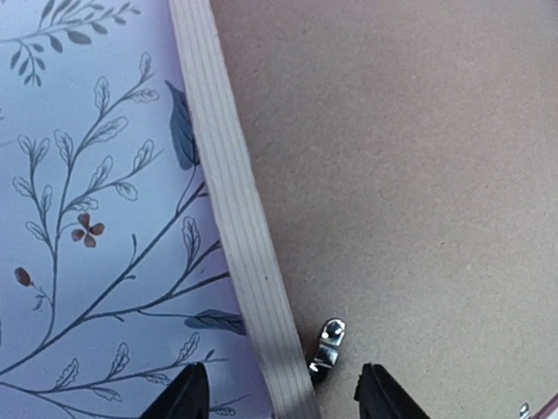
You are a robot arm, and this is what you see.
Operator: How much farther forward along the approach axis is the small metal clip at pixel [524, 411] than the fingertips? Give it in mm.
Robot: about 6 millimeters
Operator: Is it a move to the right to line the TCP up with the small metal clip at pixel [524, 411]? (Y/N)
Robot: Y
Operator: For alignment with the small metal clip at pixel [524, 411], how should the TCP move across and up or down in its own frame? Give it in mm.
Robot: right: 135 millimeters / down: 68 millimeters
